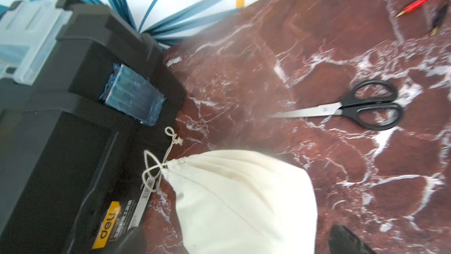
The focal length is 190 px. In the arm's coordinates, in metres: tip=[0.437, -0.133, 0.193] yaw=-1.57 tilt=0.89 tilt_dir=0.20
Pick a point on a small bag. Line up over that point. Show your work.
Small bag: at (245, 197)
Spot straight below the gripper: (258, 223)
Offset right in the image ≈ -0.011 m
Offset up in the image ≈ 0.020 m
Image right, in the arm's axes = (cos(yaw), sin(yaw)) = (cos(-1.57), sin(-1.57)) = (0.001, -1.000)
Image up, in the arm's axes = (-sin(yaw), cos(yaw)) = (1.000, 0.001)
Move = offset right * image right + offset up * image up = -0.011 * (0.001, -1.000) + 0.020 * (1.000, 0.001) = (0.020, 0.011) m
Goal = tip + move = (0.437, -0.133) + (0.020, 0.011) = (0.457, -0.122) m
Distance to move = sqrt(0.020^2 + 0.011^2) = 0.023 m
Lined up already (within 0.02 m)? 0.023 >= 0.02, so no
